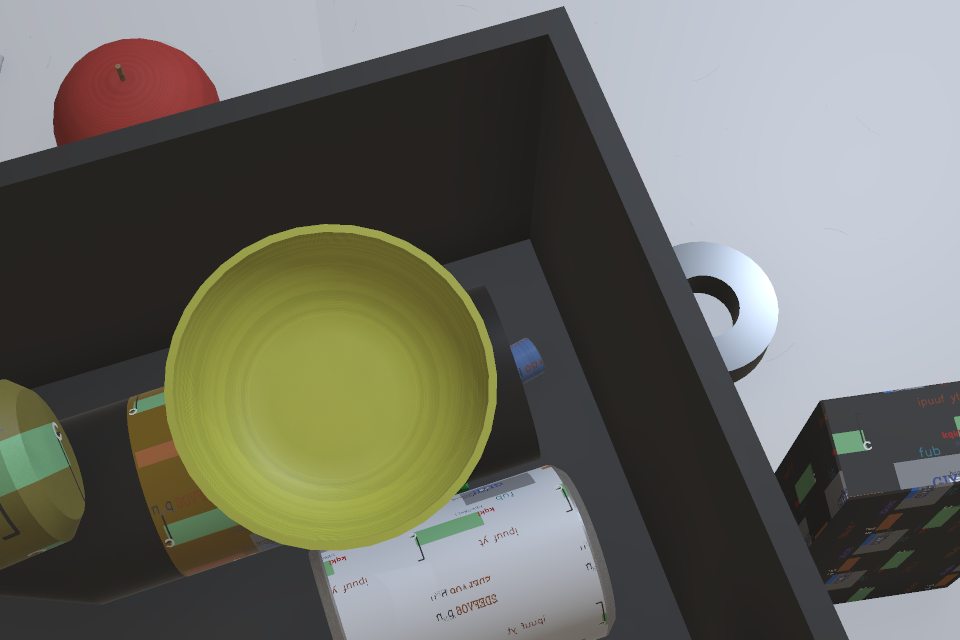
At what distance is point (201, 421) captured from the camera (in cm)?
52.1

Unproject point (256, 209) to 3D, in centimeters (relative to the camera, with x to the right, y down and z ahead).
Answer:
(-9.2, -4.5, 58.5)

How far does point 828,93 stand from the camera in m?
0.735

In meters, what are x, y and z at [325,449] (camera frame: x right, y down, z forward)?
(-0.058, 0.049, 0.536)

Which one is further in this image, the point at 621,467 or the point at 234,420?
the point at 621,467

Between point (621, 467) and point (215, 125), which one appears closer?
point (215, 125)

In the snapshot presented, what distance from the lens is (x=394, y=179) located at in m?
0.601

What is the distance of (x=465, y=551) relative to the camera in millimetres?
554

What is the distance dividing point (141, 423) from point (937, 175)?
0.413 m

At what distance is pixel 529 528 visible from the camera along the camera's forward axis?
55.8 centimetres

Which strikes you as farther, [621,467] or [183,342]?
[621,467]

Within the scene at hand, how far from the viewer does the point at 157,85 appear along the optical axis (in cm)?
64.9

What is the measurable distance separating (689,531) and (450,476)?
106mm

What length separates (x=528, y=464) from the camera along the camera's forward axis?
64.7cm

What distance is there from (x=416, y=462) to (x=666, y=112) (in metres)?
0.280

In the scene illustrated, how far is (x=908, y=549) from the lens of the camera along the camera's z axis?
0.547 metres

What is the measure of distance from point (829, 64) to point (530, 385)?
0.794 feet
